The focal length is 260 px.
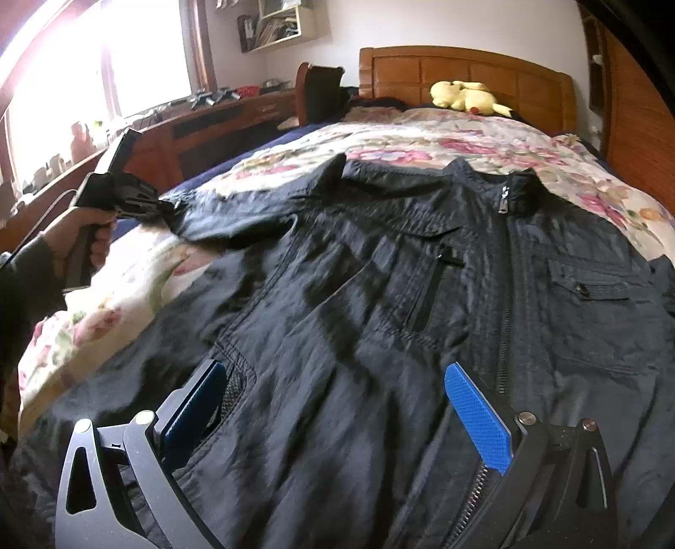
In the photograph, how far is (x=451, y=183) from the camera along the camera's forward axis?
0.38m

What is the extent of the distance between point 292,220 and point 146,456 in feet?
0.98

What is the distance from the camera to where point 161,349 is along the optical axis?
0.19 m

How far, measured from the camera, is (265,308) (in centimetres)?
22.4

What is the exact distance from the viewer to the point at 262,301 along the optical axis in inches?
9.09

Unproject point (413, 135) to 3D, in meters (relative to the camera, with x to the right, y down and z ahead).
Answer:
(0.279, -0.552, 0.805)

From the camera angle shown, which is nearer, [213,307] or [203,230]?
[213,307]

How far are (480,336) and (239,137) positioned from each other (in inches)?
59.52

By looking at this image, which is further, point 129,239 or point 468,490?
point 129,239

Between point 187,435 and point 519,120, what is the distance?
163.7 cm

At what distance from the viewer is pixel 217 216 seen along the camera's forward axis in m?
0.39

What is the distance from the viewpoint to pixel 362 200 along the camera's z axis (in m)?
0.35

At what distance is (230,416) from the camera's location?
147 millimetres

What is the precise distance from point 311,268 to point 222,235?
0.15 metres

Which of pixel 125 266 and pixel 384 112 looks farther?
pixel 384 112

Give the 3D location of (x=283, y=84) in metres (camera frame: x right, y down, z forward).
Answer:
(-0.419, -1.610, 1.580)

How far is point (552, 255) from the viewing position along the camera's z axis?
9.17 inches

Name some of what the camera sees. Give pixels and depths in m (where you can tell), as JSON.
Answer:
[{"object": "floral blanket", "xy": [422, 139], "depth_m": 0.744}, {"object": "headboard", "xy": [464, 72]}]
